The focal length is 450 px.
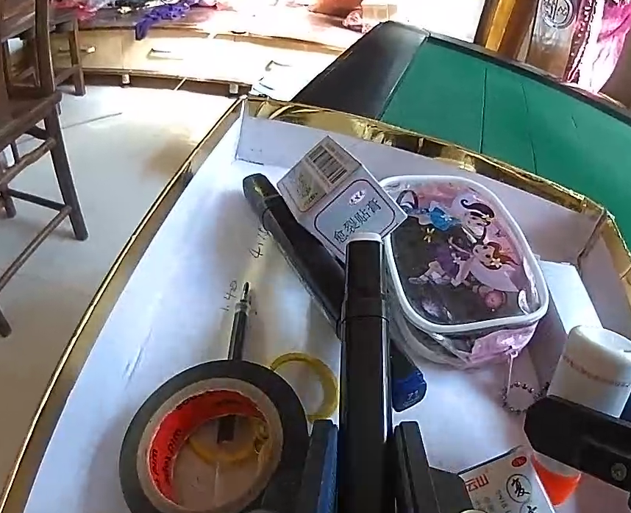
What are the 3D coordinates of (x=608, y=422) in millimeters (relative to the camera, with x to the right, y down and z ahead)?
(80, 43, 98)

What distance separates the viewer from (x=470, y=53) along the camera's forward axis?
546mm

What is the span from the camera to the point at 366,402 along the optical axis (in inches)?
4.52

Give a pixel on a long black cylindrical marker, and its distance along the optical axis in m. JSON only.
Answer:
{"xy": [365, 423], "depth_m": 0.110}

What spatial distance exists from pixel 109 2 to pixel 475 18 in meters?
1.780

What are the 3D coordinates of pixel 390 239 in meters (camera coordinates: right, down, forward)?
(0.031, -0.007, 0.188)

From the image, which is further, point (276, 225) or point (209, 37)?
point (209, 37)

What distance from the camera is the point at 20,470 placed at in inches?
3.57

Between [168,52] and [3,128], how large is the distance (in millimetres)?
1229

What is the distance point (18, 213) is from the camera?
128.8 cm

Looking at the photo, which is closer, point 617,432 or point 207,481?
point 617,432

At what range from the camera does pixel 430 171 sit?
241mm

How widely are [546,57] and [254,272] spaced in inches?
43.13

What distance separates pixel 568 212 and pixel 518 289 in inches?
4.07

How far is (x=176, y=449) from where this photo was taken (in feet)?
0.430

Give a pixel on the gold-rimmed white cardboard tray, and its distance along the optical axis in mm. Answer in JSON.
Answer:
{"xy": [192, 261], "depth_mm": 191}

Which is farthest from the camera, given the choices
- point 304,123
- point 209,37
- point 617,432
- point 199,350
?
point 209,37

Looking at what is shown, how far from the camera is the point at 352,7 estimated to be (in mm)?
1937

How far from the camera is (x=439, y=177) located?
0.225m
